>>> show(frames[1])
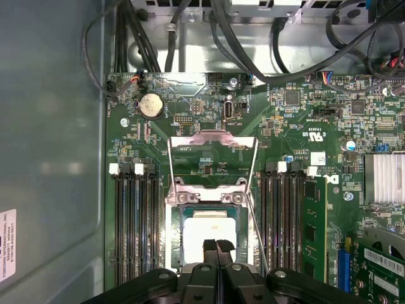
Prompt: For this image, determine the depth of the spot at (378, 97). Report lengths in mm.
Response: 220 mm.

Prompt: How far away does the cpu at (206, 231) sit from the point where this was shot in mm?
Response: 208 mm.

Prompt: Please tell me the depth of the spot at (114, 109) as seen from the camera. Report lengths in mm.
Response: 219 mm.

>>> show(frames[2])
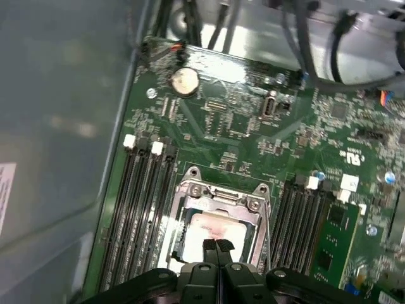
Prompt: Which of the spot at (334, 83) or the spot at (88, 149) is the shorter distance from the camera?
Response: The spot at (88, 149).

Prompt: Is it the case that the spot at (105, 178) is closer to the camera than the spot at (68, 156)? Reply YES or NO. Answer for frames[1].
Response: NO.

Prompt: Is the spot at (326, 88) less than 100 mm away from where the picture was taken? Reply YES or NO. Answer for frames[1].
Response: NO.

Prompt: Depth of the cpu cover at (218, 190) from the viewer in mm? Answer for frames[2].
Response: 190 mm.

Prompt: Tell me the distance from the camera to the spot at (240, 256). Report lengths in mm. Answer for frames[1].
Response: 212 mm.

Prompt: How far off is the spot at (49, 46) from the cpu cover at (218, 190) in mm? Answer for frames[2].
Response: 138 mm.

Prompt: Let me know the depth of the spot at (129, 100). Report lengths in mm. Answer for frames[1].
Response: 219 mm.

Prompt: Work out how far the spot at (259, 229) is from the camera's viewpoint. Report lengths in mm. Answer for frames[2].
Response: 195 mm.

